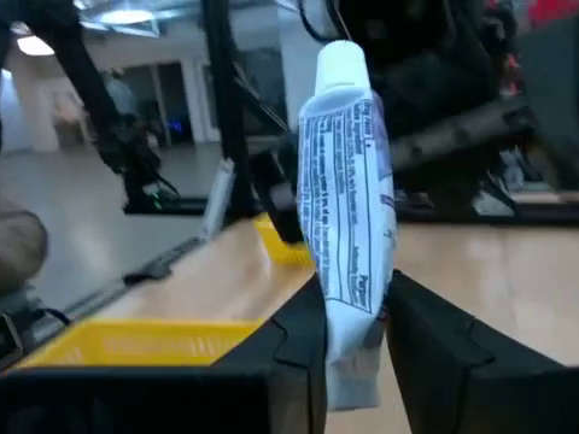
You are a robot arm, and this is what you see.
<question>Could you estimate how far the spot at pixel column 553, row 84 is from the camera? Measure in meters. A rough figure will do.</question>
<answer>0.12 m</answer>
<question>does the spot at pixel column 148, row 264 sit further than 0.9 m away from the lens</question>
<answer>No</answer>
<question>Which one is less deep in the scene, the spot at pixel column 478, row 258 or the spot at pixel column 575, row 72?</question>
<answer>The spot at pixel column 575, row 72</answer>
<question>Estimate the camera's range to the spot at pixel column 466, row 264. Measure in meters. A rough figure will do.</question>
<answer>0.44 m</answer>
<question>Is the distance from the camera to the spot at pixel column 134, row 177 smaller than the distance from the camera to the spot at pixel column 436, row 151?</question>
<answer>No</answer>
